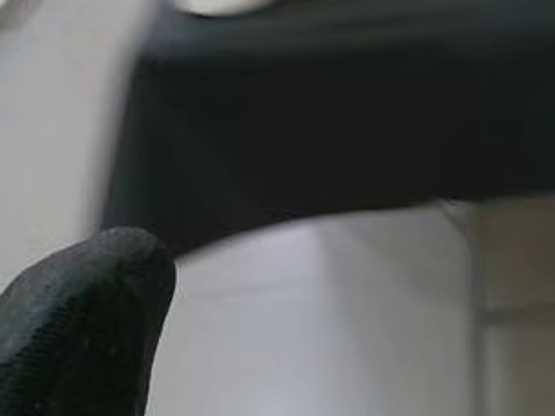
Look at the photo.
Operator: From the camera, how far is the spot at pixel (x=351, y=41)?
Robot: 0.345 m.
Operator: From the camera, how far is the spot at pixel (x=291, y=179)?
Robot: 0.384 m.
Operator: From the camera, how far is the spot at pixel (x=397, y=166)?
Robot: 0.375 m.
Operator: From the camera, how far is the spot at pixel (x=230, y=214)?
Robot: 0.397 m.
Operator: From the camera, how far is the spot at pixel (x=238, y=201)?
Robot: 0.393 m.
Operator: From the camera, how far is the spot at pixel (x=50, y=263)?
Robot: 0.090 m.
